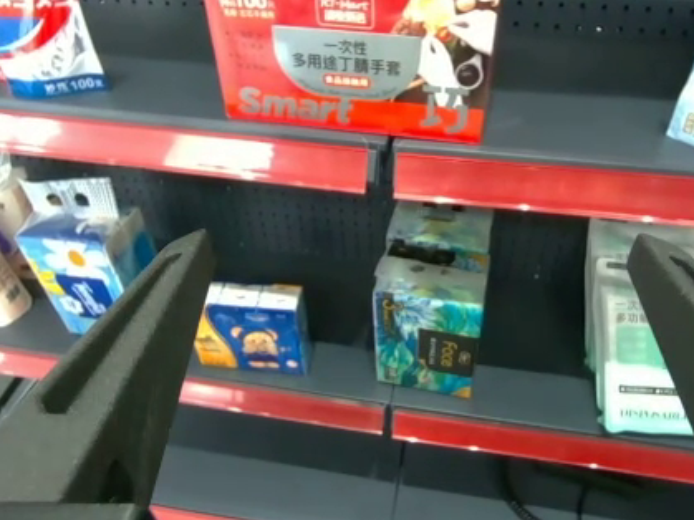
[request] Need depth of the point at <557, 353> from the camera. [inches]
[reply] 31.0 inches.
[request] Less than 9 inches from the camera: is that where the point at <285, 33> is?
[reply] Nope.
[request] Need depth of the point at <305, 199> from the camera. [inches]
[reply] 35.0 inches.
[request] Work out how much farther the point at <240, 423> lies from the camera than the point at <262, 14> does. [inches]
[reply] 25.8 inches.
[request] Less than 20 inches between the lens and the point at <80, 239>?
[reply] Nope.
